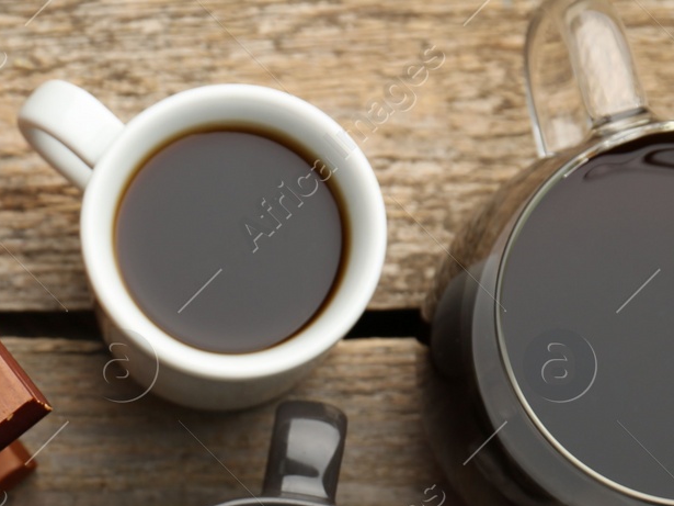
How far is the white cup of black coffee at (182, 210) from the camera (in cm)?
70.3
